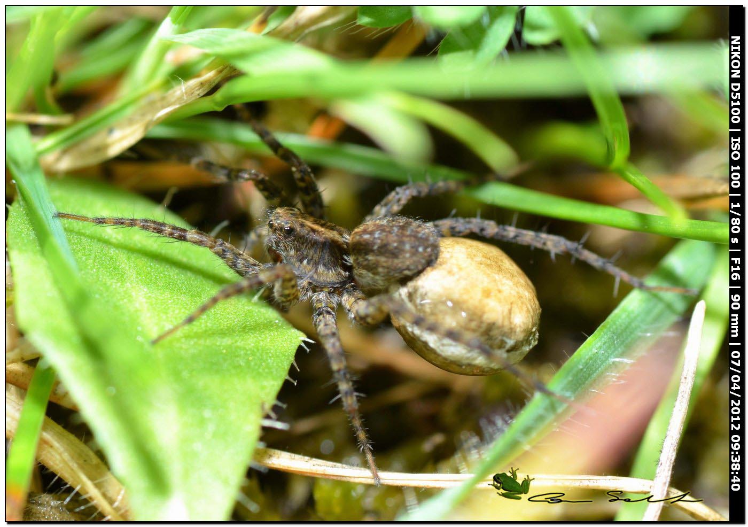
Q1. Along the viewing direction, how far away is the wolf spider, in metres? Just the number.
A1. 0.025

Q2. From where this photo was taken, how far away is the spot at (602, 30), in metres? Just the number.
A2. 0.022

Q3. From the viewpoint of this shot, is the spot at (278, 16) under 0.05 metres away?
A3. yep

Q4. Please tell me the depth of the spot at (314, 286) as seen from the camera. (Unit: metres) Just the number.
A4. 0.025

